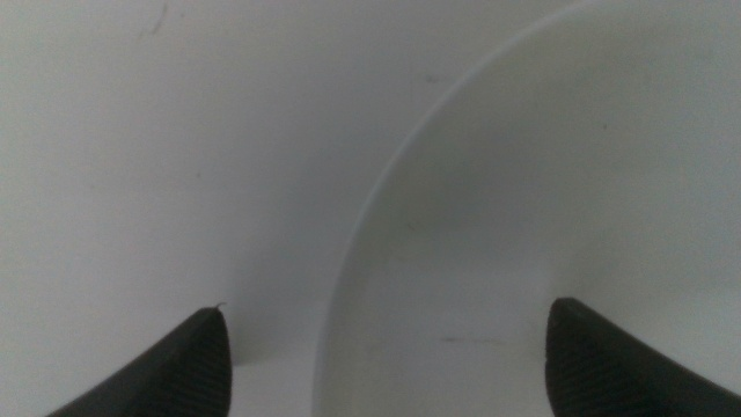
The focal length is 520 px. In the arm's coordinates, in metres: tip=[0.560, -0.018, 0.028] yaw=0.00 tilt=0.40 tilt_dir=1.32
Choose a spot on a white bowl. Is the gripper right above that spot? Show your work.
White bowl: pixel (557, 192)
Where the gripper would land: (376, 324)
Offset right in the image ~ 0.052 m
Offset up in the image ~ 0.035 m
Image right, in the arm's axes = (cos(yaw), sin(yaw)) = (cos(0.00), sin(0.00)) = (1.000, 0.000)
Image up, in the arm's axes = (-sin(yaw), cos(yaw)) = (0.000, 1.000)
Move = offset right * image right + offset up * image up = 0.052 * (1.000, 0.000) + 0.035 * (0.000, 1.000) = (0.052, 0.035) m
Target = tip + move = (0.560, -0.018) + (0.052, 0.035) = (0.612, 0.017) m
Length of the move = sqrt(0.052**2 + 0.035**2) = 0.063 m
Lined up (within 0.02 m)? 0.063 >= 0.02, so no
